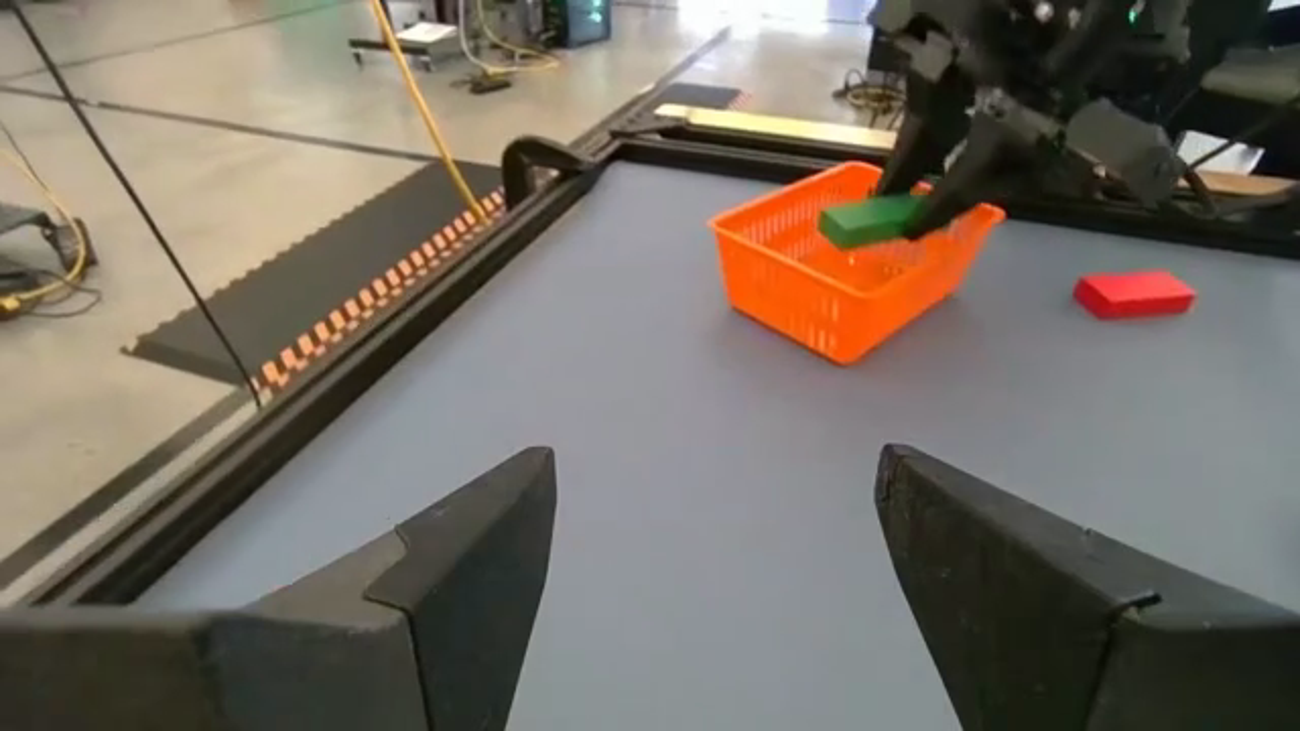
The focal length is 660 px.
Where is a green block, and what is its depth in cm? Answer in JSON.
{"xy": [856, 224], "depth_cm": 34.7}
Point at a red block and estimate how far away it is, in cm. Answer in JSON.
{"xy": [1144, 293], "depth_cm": 40.3}
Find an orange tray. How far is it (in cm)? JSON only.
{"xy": [837, 297], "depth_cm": 33.5}
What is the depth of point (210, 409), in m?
1.688
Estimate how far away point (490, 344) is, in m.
0.389
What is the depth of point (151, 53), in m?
4.201
